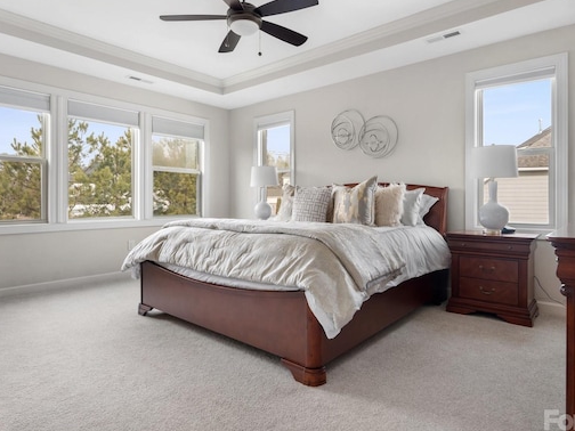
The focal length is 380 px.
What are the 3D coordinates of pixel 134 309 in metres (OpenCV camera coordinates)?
(-1.37, 0.84, 3.47)

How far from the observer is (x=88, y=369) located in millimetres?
2257

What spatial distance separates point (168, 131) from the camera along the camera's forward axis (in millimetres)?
5229

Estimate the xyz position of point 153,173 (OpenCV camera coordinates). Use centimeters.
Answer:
(-179, -56, 513)

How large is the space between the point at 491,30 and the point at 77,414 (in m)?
3.95

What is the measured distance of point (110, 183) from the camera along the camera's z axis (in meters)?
4.77

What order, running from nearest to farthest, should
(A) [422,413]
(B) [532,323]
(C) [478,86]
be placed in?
(A) [422,413]
(B) [532,323]
(C) [478,86]

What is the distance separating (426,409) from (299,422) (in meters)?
0.60

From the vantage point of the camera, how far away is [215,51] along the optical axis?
163 inches

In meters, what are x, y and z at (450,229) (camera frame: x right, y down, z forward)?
(1.64, 0.14, 3.80)

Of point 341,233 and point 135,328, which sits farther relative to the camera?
point 135,328

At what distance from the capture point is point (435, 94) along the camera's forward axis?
12.7 feet

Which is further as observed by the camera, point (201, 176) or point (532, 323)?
point (201, 176)

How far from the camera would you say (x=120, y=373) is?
2.21m

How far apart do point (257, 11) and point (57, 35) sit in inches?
85.9

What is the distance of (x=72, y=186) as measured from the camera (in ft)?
14.5

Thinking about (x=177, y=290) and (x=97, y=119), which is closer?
(x=177, y=290)

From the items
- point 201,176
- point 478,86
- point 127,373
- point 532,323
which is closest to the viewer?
point 127,373

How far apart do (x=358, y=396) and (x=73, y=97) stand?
4264 mm

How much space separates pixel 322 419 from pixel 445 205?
2645 mm

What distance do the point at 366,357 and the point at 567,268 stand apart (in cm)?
152

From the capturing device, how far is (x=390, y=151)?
13.8ft

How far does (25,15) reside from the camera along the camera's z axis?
3334 mm
